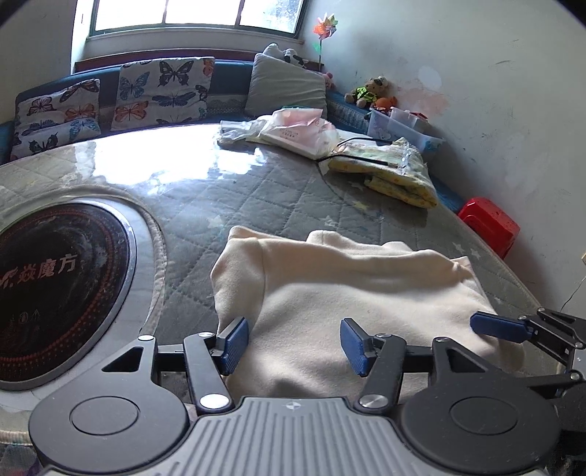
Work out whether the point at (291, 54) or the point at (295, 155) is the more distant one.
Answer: point at (291, 54)
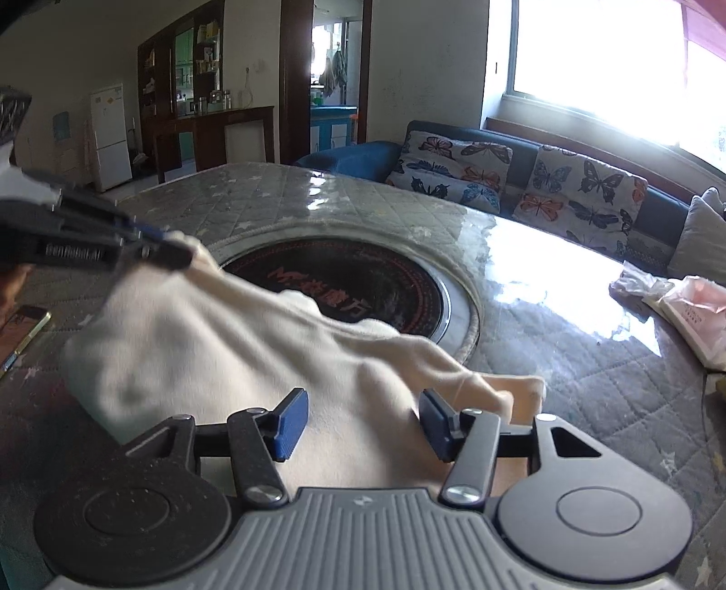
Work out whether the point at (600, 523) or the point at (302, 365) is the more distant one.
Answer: point at (302, 365)
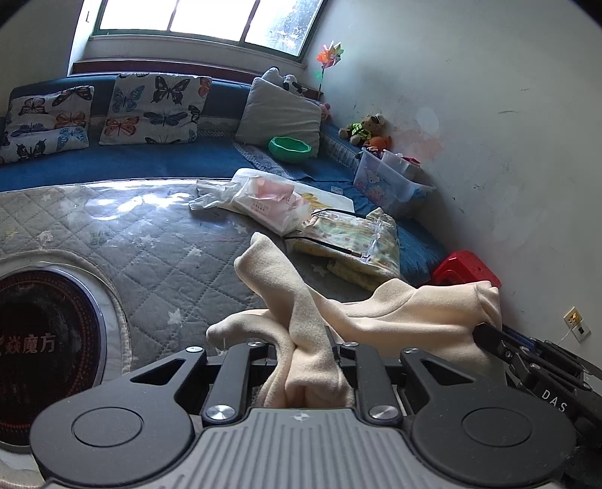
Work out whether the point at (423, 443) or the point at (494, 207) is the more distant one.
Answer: point at (494, 207)
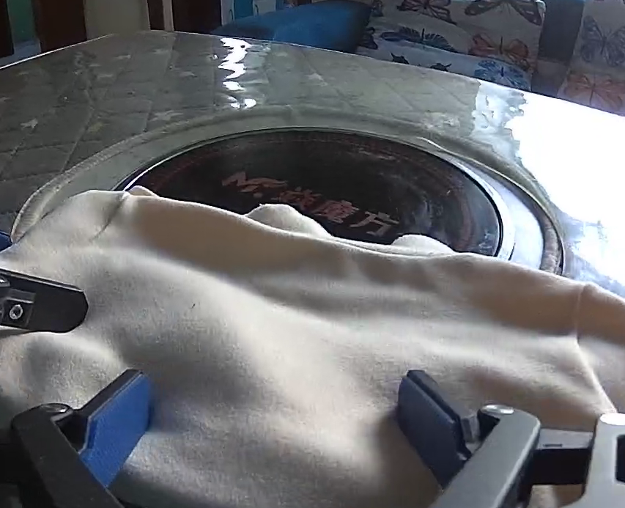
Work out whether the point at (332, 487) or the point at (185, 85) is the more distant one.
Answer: point at (185, 85)
